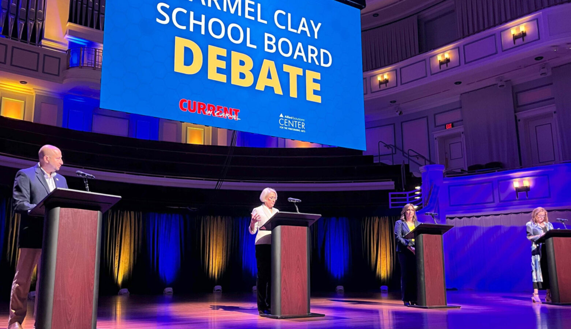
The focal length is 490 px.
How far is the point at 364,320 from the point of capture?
3.82 m

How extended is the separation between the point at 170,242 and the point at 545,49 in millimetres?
8692

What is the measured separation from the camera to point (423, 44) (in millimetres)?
13094

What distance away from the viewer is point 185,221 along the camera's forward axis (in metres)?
10.6

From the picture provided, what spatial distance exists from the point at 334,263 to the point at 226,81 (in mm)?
7235

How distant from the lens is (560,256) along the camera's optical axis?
539 cm

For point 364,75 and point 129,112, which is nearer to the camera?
point 129,112

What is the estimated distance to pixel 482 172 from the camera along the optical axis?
32.2 ft

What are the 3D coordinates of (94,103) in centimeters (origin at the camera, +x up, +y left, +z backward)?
(150, 465, -1198)

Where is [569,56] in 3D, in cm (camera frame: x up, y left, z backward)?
(230, -602, -1040)

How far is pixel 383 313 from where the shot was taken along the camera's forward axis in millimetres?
4457

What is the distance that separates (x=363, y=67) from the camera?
13797 millimetres

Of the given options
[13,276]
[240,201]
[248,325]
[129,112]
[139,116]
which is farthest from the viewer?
[139,116]

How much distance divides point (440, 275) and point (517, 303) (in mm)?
1261

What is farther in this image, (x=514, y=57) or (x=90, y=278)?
(x=514, y=57)

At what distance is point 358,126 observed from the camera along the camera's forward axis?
5352 mm

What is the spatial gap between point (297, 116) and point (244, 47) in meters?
0.85

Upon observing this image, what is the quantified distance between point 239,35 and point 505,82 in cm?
891

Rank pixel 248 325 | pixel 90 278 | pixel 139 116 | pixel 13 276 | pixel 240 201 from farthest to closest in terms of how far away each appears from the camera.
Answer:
pixel 139 116 > pixel 240 201 > pixel 13 276 > pixel 248 325 > pixel 90 278

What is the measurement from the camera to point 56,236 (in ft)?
8.46

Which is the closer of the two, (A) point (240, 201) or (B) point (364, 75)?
(A) point (240, 201)

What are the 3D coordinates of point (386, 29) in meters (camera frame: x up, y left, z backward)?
(3.74, -2.80, -13.62)

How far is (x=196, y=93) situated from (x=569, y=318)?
351 centimetres
